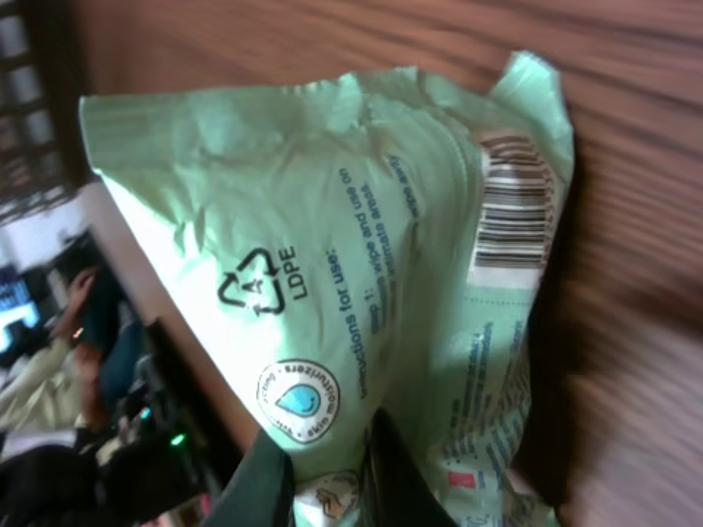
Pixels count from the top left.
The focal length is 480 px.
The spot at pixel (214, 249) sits 7 centimetres from the camera.
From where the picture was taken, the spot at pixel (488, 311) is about 9 centimetres away.
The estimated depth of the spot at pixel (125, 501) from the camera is 34 centimetres.
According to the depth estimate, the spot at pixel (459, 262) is 9 centimetres from the camera.
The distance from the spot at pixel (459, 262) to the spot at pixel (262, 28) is 12 centimetres.
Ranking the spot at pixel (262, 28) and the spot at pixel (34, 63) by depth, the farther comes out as the spot at pixel (34, 63).
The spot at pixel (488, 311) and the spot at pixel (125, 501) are 35 centimetres apart.
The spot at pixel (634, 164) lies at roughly 9 centimetres from the camera.
